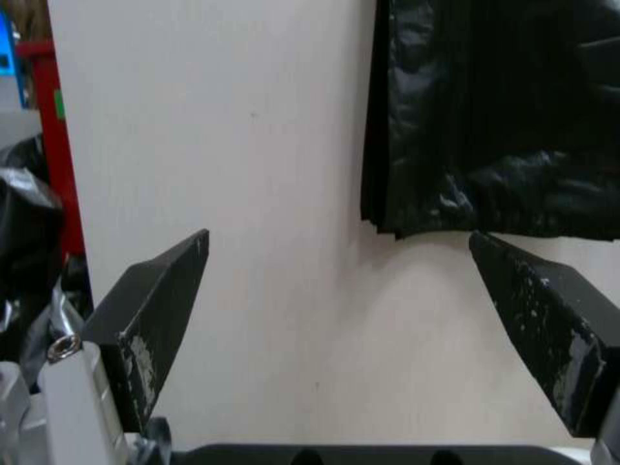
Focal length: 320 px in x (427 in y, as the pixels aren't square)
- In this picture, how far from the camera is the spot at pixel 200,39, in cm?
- Roughly 41.5 centimeters from the viewpoint.
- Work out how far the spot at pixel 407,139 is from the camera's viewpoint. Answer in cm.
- The depth is 37.5 centimeters.
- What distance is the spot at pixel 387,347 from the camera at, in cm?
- Its depth is about 50.1 centimeters.
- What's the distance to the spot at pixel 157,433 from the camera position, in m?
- It's about 0.547 meters away.
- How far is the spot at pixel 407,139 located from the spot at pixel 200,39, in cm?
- Straight line: 28.6 centimeters.
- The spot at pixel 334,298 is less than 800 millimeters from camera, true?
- yes
